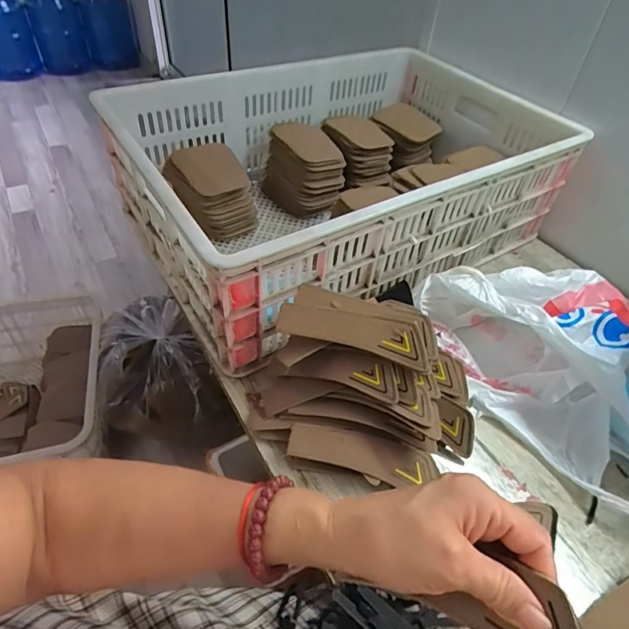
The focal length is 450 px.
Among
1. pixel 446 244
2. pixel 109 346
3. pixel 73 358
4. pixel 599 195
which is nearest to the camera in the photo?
pixel 446 244

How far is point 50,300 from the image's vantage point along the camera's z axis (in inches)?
45.49

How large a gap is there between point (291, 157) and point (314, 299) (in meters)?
0.351

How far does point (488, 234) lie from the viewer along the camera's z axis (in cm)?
67.9

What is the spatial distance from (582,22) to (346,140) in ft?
2.018

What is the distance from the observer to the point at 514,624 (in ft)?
0.738

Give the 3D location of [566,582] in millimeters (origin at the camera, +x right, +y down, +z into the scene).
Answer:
(232, 246, 410)

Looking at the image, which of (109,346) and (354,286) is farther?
(109,346)

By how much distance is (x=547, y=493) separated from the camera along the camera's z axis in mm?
466

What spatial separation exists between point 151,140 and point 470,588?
0.736 metres

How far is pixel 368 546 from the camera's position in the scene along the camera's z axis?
0.759 ft

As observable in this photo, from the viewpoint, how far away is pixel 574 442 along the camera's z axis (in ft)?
1.638

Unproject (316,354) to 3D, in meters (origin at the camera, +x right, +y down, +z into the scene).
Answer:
(0.002, 0.042, 0.468)

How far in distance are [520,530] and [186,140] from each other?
74.4cm

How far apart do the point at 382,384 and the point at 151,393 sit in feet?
2.057

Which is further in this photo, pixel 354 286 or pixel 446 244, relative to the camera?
pixel 446 244

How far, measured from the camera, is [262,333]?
508 mm

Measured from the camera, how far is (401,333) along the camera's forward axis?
449mm

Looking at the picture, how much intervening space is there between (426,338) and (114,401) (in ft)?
2.328

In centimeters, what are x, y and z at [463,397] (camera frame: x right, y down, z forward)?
(16.3, 9.1, 48.8)

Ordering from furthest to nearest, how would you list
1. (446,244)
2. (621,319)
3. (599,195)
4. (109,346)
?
(109,346), (599,195), (446,244), (621,319)

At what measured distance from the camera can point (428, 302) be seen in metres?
0.599

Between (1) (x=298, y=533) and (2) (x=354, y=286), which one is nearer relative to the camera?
(1) (x=298, y=533)
